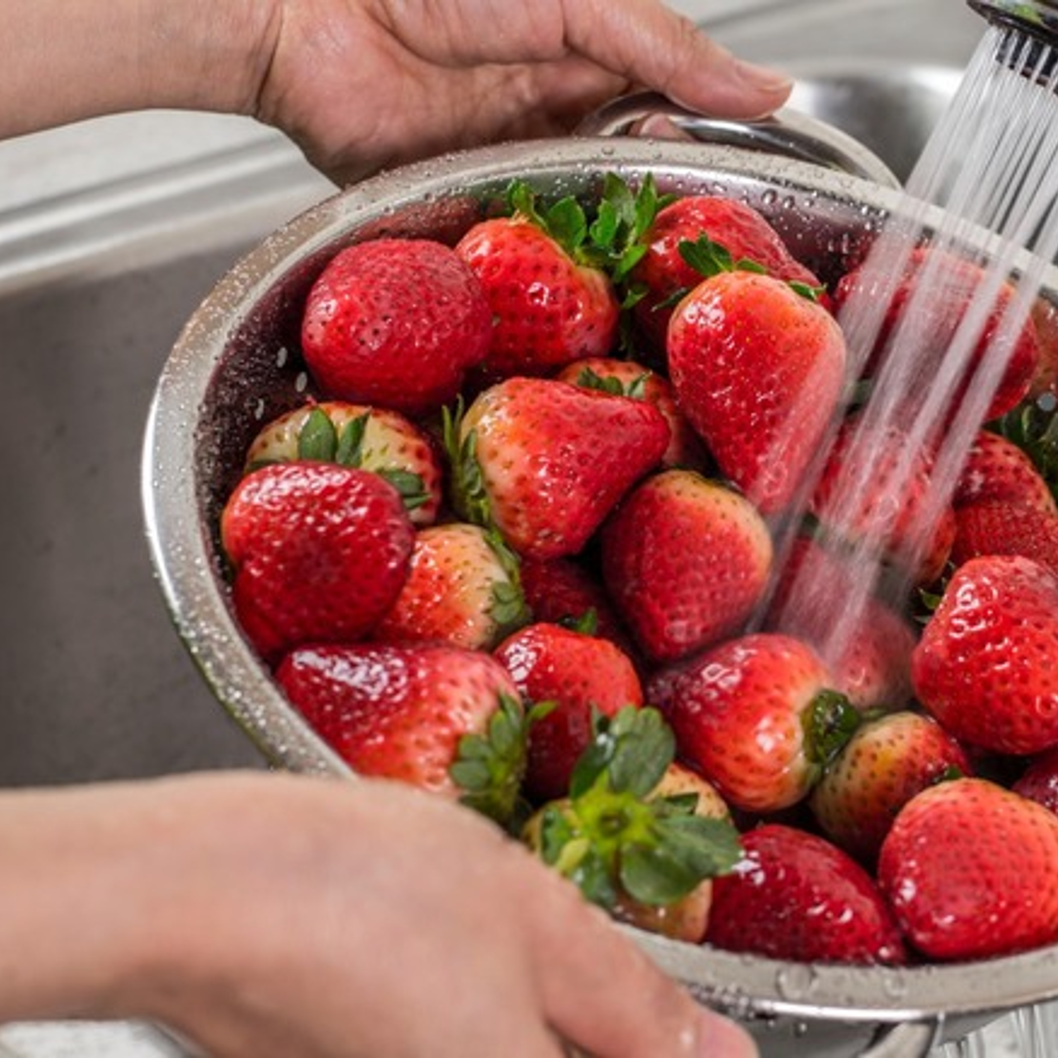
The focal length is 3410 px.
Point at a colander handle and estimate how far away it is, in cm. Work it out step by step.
Position in the image: (745, 134)
Edge pixels: (583, 119), (894, 175)
Apparent size = sqrt((894 - 583)**2 + (175 - 119)**2) = 316 px
Real size ~ 8.4 cm
Depth = focal length * real size / apparent size = 3410 * 8.4 / 316 = 90.6 cm
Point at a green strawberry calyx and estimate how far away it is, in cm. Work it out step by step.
Position in the image: (631, 820)
Edge pixels: (595, 713), (675, 902)
Apparent size = sqrt((675 - 595)**2 + (902 - 713)**2) = 205 px
Real size ~ 3.9 cm
Depth = focal length * real size / apparent size = 3410 * 3.9 / 205 = 64.9 cm
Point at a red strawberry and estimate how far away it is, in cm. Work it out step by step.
Position in the image: (414, 716)
Edge pixels: (281, 663), (520, 759)
Apparent size = sqrt((520 - 281)**2 + (759 - 663)**2) = 258 px
Real size ~ 5.1 cm
Depth = focal length * real size / apparent size = 3410 * 5.1 / 258 = 67.4 cm
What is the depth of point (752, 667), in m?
0.71
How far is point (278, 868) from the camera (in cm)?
56.5
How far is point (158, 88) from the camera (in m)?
0.88
